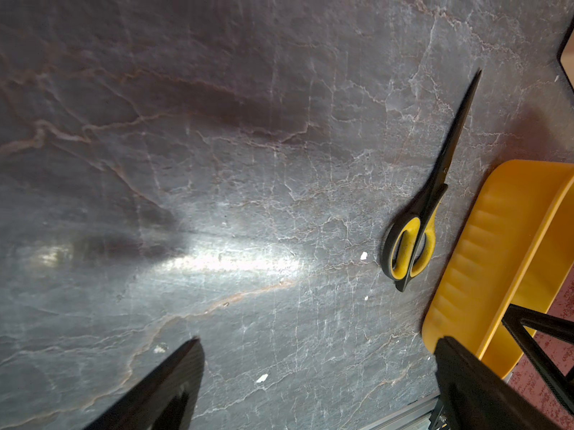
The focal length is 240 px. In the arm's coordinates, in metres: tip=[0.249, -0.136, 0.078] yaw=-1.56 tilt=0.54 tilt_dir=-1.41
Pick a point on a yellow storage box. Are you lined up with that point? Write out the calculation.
Yellow storage box: at (540, 200)
Going straight down, the gripper lands at: (263, 262)
Offset right in the image: about 0.218 m
Offset up in the image: about 0.015 m
Image right, in the arm's axes = (cos(yaw), sin(yaw)) = (cos(-1.56), sin(-1.56)) = (0.011, -1.000)
Image up, in the arm's axes = (-sin(yaw), cos(yaw)) = (1.000, 0.011)
Move = offset right * image right + offset up * image up = 0.218 * (0.011, -1.000) + 0.015 * (1.000, 0.011) = (0.017, -0.218) m
Goal = tip + move = (0.249, -0.136) + (0.017, -0.218) = (0.266, -0.354) m
Length of the move = sqrt(0.017^2 + (-0.218)^2) = 0.219 m
Lined up (within 0.02 m)? 0.219 >= 0.02, so no
